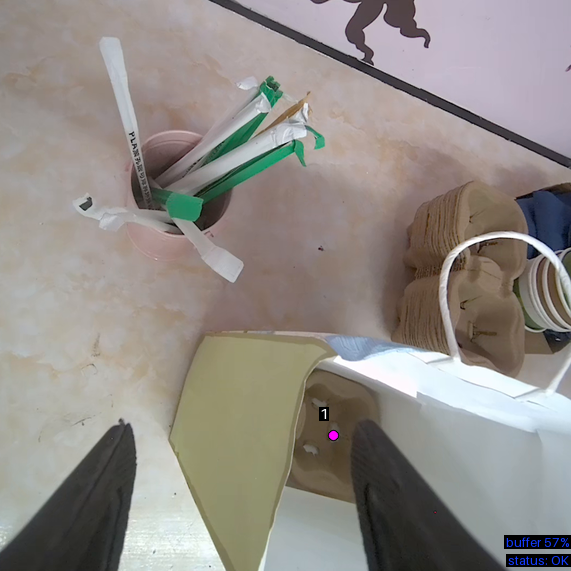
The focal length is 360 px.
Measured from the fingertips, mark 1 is 14.4 inches away.
